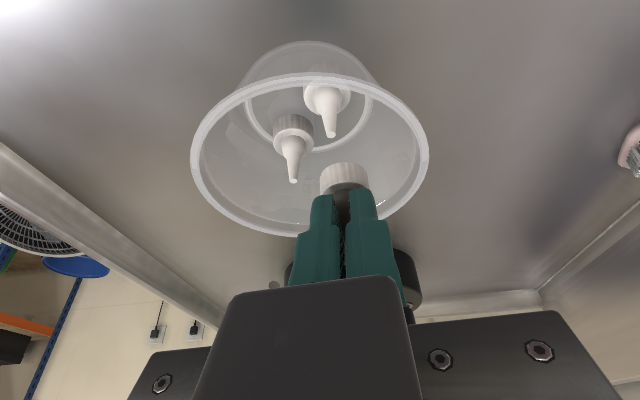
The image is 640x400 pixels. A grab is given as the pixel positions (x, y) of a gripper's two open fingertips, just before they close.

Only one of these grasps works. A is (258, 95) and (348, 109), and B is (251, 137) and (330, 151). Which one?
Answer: B

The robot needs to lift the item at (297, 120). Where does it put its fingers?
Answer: [[255, 142], [329, 141]]

